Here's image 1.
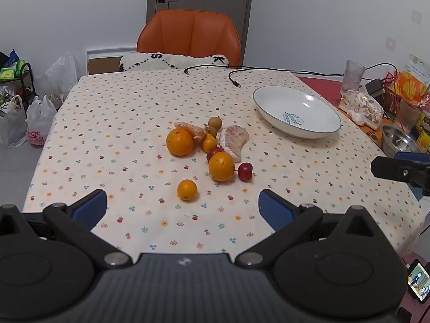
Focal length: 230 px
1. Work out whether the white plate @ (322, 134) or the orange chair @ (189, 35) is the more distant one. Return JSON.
{"answer": "orange chair"}
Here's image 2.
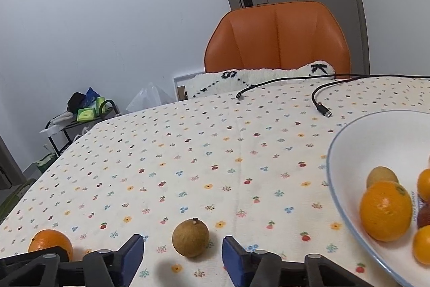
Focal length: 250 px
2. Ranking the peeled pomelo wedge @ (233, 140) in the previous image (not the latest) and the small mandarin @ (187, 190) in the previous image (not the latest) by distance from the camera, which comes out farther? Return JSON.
{"answer": "peeled pomelo wedge"}
